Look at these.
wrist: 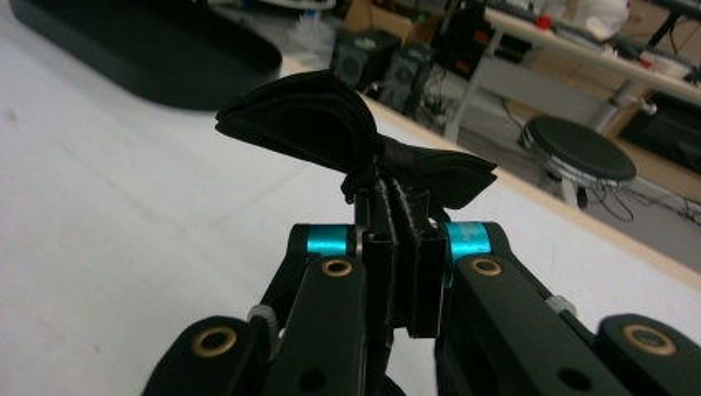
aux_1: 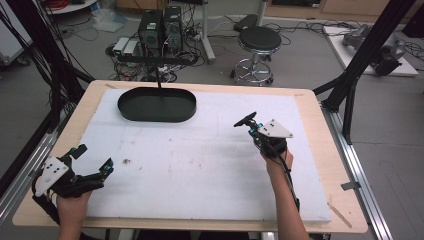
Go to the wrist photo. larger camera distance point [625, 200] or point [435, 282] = point [625, 200]
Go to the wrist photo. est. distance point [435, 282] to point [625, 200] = 2363 mm
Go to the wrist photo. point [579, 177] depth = 928 mm
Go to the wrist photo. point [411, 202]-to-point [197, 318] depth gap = 77 mm
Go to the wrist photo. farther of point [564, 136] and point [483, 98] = point [483, 98]
